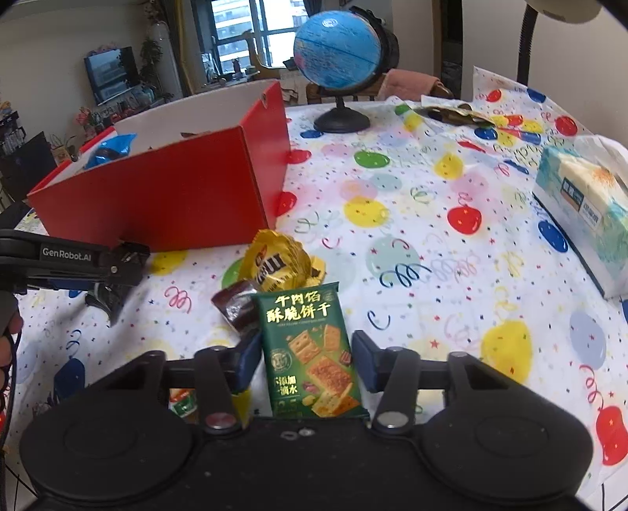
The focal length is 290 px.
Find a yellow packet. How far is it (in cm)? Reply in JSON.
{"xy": [275, 260], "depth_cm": 19.0}
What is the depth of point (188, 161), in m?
0.192
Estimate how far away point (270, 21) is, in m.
3.438
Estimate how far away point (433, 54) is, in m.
1.540
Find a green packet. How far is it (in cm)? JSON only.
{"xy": [313, 378], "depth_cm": 11.8}
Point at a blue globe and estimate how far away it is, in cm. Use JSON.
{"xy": [336, 45], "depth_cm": 32.2}
